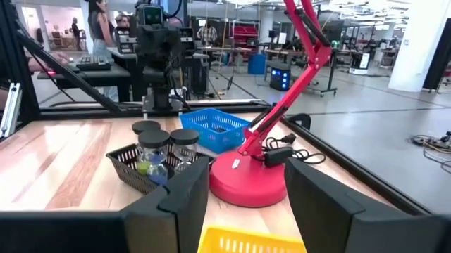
how far left right up down to get on the black tray located at (143, 183)
Report lengths in cm. Reply in plain English.
Answer: Pointing the fingers straight at the black tray located at (143, 183) calls for a shift of 14.0 centimetres left and 15.0 centimetres down.
does the gripper need to shift right to line up with the yellow tray located at (223, 239)
Reply YES or NO.
Answer: NO
Along the approach direction, how far is the yellow tray located at (223, 239) past the fingertips? Report lengths in cm. Reply in plain English.
Answer: The forward offset of the yellow tray located at (223, 239) from the gripper's fingertips along the approach axis is 9.0 centimetres.
how far ahead of the gripper tips is the black tray located at (143, 183) along its axis
Report lengths in cm. Reply in plain English.
Answer: To be level with the black tray located at (143, 183), the gripper must still advance 20.7 centimetres.
